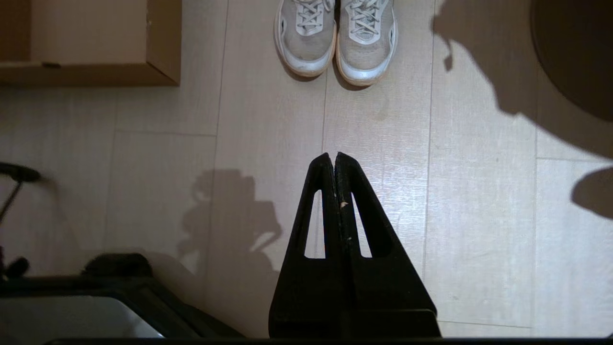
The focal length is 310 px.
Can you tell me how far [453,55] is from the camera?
59.6 cm

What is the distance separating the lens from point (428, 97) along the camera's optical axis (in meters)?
0.595

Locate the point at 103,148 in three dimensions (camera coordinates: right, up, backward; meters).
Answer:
(-0.406, 0.051, -0.606)

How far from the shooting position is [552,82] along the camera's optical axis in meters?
0.593

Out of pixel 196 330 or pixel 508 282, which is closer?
pixel 196 330

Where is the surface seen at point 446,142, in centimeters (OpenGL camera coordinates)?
(26.5, 6.2, -59.3)

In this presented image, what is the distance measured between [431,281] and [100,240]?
0.646 m

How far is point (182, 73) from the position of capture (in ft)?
1.984

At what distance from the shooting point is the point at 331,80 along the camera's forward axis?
23.59 inches

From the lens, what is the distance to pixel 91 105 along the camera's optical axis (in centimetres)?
61.0

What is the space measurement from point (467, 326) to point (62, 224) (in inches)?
31.98

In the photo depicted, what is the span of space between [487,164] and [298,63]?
1.334 feet

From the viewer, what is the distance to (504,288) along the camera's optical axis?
58.6 cm

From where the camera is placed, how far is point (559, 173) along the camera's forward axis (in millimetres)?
589

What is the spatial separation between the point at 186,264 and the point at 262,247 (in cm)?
15.3

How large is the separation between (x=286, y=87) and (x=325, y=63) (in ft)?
0.300

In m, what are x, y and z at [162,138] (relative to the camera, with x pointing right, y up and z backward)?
(-0.287, 0.071, -0.603)

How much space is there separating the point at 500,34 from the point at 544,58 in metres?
0.097

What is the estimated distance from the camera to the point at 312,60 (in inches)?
21.58
